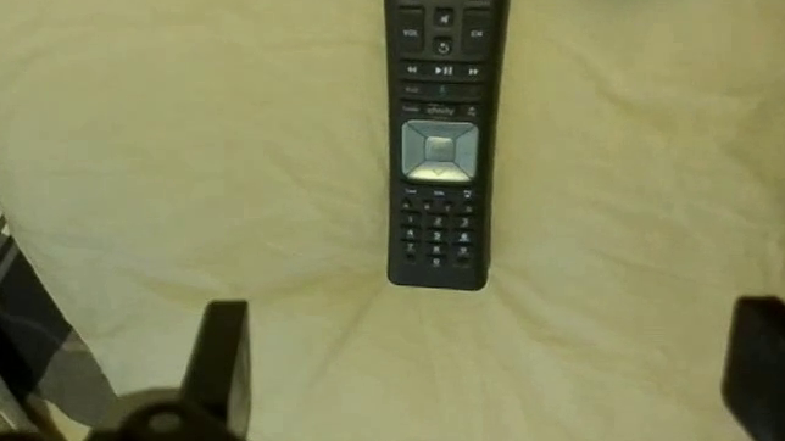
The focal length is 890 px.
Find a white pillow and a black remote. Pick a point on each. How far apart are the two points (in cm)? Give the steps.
White pillow: at (285, 137), depth: about 41.5 cm
Black remote: at (439, 99), depth: about 36.5 cm
Offset across the image: about 6.6 cm
Depth offset = 41.5 - 36.5 = 5.0 cm
Distance = sqrt(offset across the image^2 + depth offset^2) = sqrt(6.6^2 + 5.0^2) = 8.3 cm
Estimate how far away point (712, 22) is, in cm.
36.2
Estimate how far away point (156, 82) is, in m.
0.409
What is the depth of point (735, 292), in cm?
44.6
